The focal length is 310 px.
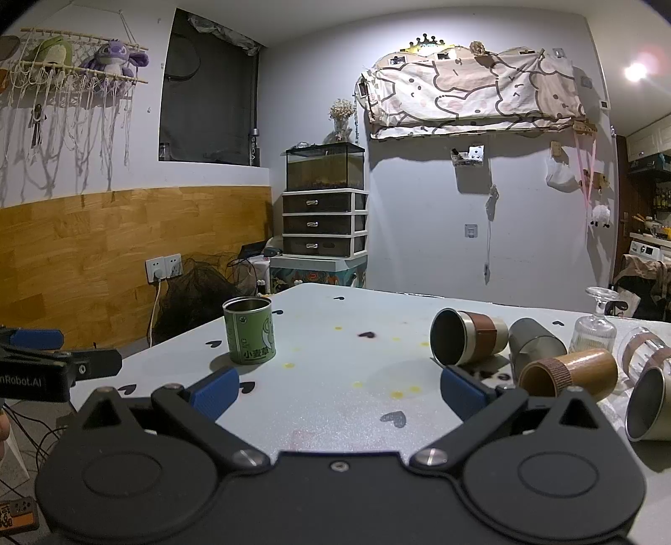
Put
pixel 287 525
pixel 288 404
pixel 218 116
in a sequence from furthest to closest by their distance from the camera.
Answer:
1. pixel 218 116
2. pixel 288 404
3. pixel 287 525

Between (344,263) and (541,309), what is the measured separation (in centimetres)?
77.1

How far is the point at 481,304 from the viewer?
666mm

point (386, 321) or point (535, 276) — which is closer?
point (386, 321)

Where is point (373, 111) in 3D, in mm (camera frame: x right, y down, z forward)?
(136, -778, 1186)

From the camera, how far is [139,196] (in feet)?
2.99

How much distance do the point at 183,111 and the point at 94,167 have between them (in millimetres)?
523

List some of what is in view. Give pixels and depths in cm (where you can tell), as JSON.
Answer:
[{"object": "upturned stemmed glass", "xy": [596, 325]}, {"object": "grey cup", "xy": [531, 343], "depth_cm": 32.1}, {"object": "clear banded glass", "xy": [644, 354]}, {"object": "brown wooden cup", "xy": [569, 373], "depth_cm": 24.5}, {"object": "steel cup", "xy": [649, 405]}, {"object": "brown band", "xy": [483, 335]}]

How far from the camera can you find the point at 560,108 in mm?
841

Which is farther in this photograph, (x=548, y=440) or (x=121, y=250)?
(x=121, y=250)

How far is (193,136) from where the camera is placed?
114.6 centimetres

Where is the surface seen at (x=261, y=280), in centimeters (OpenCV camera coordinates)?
(-34.0, -4.4, 129.0)

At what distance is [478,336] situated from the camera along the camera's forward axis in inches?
14.86

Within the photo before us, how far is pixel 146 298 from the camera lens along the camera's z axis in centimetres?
98.4

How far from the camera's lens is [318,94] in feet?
4.36

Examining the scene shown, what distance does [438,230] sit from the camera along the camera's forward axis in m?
1.26

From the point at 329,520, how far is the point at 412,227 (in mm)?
1338

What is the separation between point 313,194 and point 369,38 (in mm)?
864
